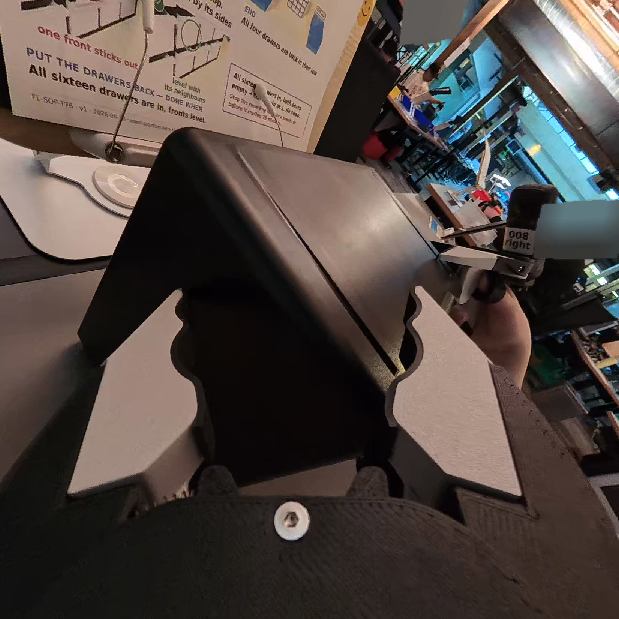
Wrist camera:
The distance of the printed instruction sheet at <174, 29> from the small white label at <517, 239> is about 40.4cm.
The estimated depth of the printed instruction sheet at <174, 29> from the camera is 19.3cm.
From the camera's viewpoint, the closer of the black cabinet at <330, 224> and the small white label at <517, 239> is the black cabinet.
Of the surface at <34, 47> and the surface at <373, 611>, the camera is farther from the surface at <34, 47>.
